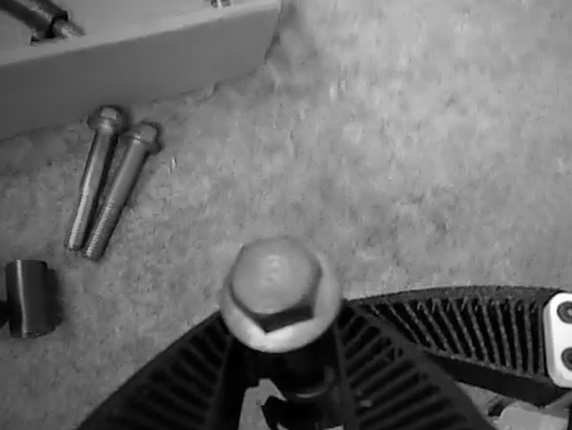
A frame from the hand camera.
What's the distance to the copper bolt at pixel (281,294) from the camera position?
112 mm
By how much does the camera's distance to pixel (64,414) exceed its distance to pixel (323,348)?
146 mm
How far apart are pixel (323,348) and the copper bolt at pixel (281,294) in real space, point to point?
18 mm
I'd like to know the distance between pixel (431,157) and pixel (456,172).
17 mm
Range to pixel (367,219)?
329 mm
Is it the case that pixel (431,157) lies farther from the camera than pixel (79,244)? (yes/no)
yes
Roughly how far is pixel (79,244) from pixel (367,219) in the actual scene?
151 mm
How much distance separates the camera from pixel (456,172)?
352 mm
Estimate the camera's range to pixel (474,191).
349 mm
